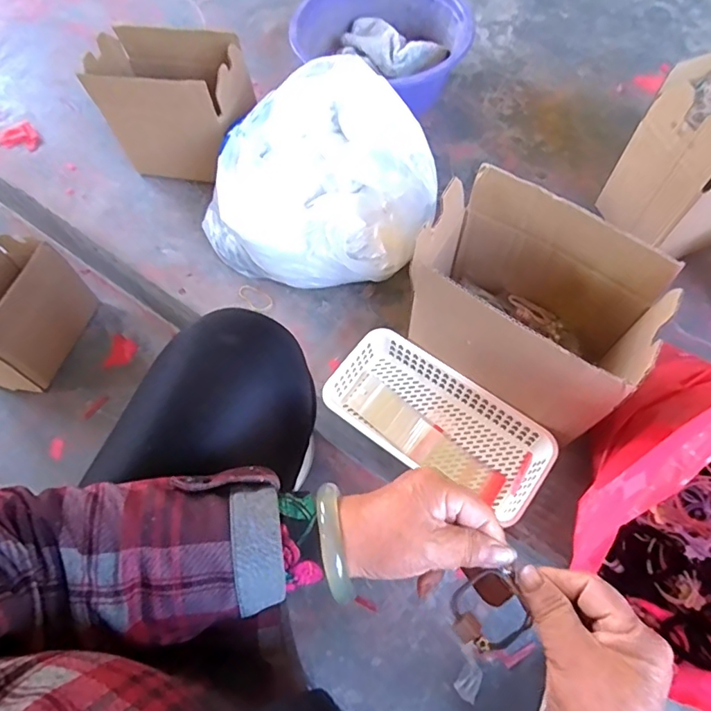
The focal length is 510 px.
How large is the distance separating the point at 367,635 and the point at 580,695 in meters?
0.522

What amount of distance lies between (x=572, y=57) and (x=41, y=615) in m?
1.097

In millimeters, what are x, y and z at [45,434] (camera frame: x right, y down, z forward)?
(-536, 136, 890)

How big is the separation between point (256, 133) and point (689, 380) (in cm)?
61.7

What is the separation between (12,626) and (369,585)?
1.886ft

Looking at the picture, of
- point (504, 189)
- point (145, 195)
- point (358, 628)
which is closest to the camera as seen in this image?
point (504, 189)

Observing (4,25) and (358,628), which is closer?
(358,628)

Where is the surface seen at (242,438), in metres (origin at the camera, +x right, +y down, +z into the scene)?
(-0.089, 0.066, 0.409)

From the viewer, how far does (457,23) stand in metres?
0.843

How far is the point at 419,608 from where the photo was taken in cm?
72.7

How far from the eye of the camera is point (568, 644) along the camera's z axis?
0.278 metres

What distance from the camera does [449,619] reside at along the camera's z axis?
0.717m

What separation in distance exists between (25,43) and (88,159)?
366 millimetres

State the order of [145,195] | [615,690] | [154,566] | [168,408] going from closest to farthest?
1. [615,690]
2. [154,566]
3. [168,408]
4. [145,195]

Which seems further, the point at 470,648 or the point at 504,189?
the point at 470,648

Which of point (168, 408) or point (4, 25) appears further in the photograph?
point (4, 25)

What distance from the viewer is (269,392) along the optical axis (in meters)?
0.420

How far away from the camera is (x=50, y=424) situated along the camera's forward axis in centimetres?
89.2

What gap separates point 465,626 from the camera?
0.334 metres

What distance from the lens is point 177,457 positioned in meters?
0.387

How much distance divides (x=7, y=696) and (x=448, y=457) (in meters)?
0.494

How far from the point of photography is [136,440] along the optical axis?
0.384m

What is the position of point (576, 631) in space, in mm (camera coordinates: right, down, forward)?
(123, 153, 285)
